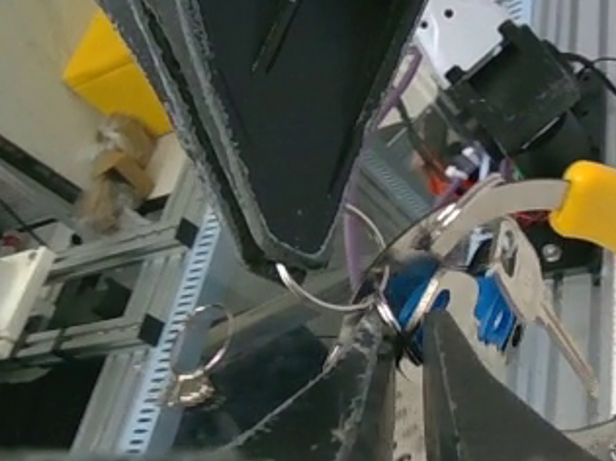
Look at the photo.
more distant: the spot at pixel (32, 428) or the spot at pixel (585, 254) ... the spot at pixel (32, 428)
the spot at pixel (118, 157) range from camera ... 281.2 cm
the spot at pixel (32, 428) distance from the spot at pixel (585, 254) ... 75.6 cm
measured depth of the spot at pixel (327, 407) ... 9.4 cm
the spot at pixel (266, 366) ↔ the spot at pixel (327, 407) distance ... 64.4 cm
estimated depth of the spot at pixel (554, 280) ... 55.1 cm
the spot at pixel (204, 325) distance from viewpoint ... 81.2 cm
